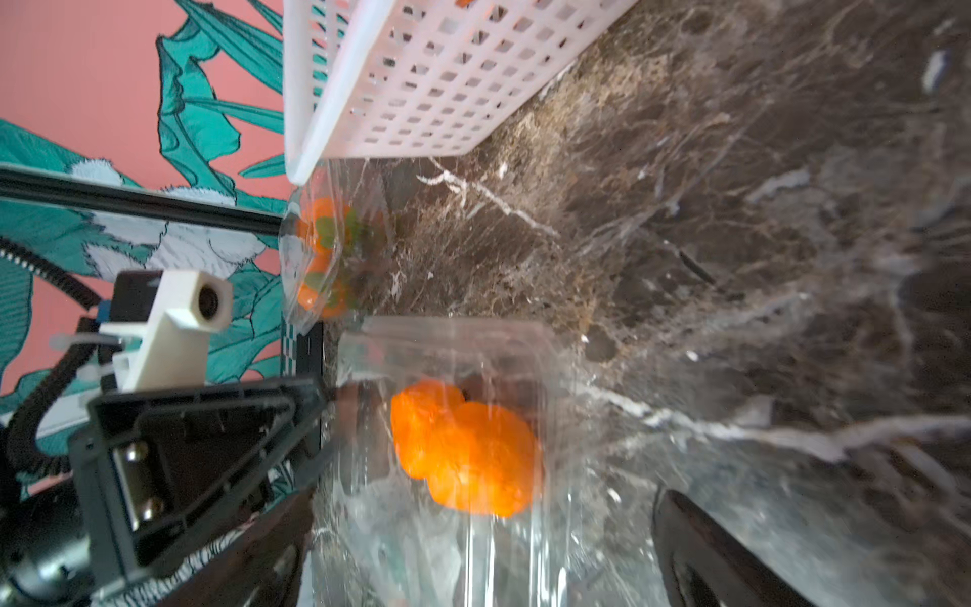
> To point the jaws dead-on at the container at [409, 547], how much should they move horizontally and vertically in the gripper frame in centimeters? No need to be exact.
left 6, down 21
> Robot, how far forward along the tool axis is the white perforated basket at [412, 74] from your fingertips in centimeters? No need to be exact.
10
> Calculate the tool-frame translation, excluding approach, that aligns the gripper with the white perforated basket at [412, 74]. In centimeters, please. No need to be exact.
left 3, up 11
> gripper pushed 15 cm where it points... still short of the container at [409, 547]?
No
